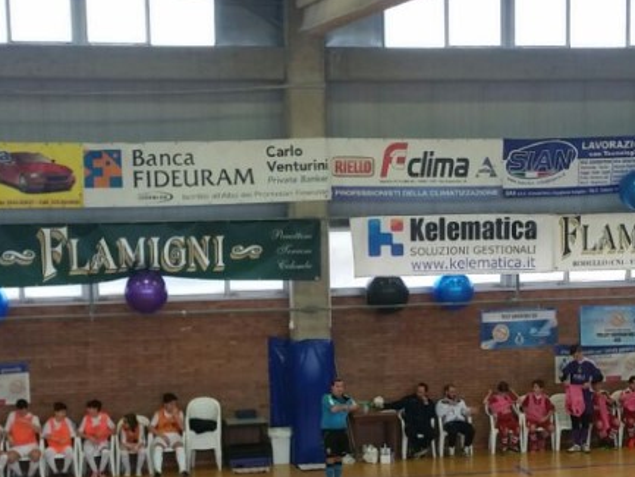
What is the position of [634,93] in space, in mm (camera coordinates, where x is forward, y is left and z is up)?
(22814, -5623, 2567)

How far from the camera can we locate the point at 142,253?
20583mm

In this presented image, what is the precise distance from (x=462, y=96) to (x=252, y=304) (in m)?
5.09

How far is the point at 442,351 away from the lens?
22.2m

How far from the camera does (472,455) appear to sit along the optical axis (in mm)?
21805

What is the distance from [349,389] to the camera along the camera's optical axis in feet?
72.2

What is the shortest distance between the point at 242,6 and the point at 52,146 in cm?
396

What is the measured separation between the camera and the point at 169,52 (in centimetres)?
2141

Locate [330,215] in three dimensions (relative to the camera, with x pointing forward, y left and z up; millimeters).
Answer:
(21800, -234, 383)

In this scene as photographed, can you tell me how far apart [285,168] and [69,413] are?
5383 millimetres

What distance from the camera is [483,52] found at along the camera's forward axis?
871 inches

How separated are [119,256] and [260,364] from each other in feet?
10.1

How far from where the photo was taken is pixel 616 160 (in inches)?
863

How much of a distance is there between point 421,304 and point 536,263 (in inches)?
82.2

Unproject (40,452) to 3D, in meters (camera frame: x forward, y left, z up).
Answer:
(20.37, 4.34, -3.38)

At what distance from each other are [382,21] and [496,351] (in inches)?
236

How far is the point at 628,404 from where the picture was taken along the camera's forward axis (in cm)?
2206

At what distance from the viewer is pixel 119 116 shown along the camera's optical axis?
21.5m
